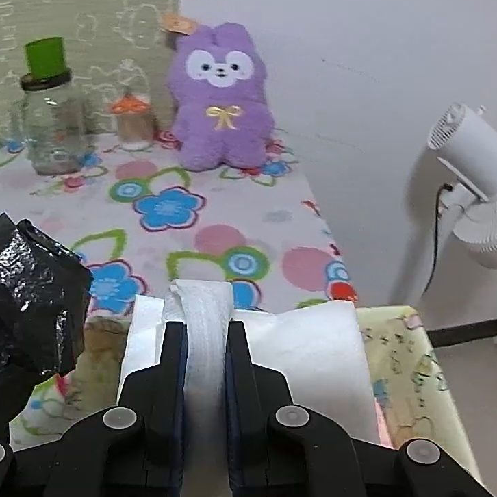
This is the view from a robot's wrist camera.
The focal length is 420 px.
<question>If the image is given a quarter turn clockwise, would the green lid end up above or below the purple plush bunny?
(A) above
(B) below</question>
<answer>A</answer>
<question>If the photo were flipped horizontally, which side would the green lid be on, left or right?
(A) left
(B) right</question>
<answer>B</answer>
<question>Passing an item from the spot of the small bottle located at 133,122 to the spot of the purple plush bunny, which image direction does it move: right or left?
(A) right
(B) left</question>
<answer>A</answer>
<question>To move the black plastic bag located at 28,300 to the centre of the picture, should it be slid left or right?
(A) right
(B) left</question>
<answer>A</answer>
